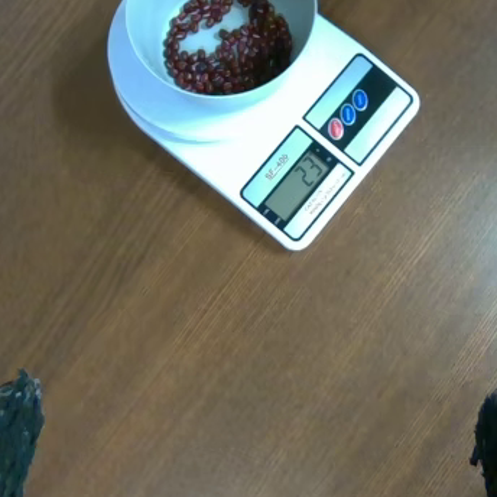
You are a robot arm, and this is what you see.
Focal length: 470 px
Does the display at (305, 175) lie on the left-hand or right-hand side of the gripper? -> right
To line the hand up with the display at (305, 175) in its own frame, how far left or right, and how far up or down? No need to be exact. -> 3 centimeters right / 3 centimeters down
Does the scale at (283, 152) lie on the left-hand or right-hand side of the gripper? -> right
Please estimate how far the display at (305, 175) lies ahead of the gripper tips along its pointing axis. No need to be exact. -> 26 centimeters
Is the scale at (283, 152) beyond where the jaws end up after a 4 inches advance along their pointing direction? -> yep
